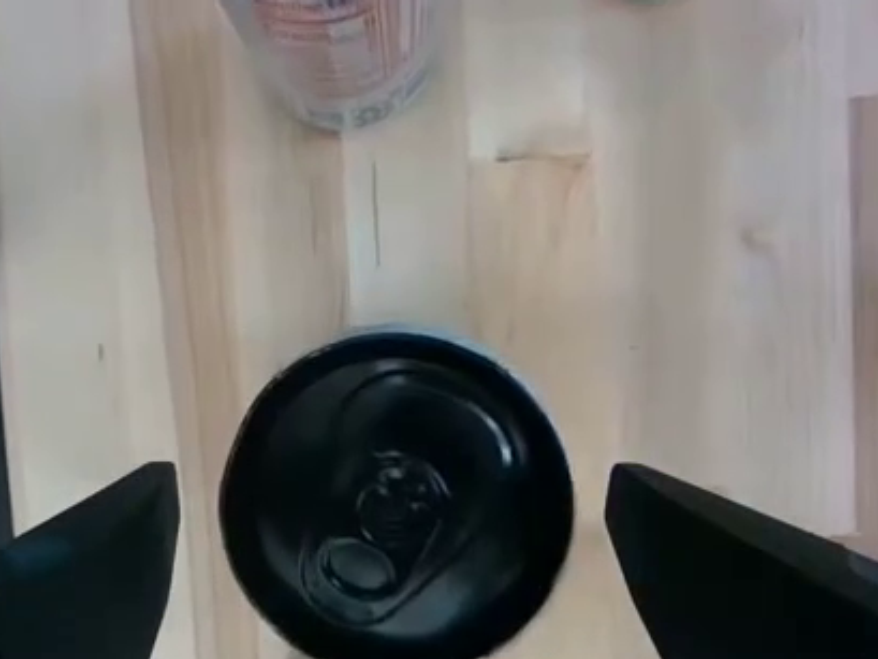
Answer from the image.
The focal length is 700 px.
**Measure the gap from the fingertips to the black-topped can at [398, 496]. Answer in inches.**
I'd put it at 0.1 in.

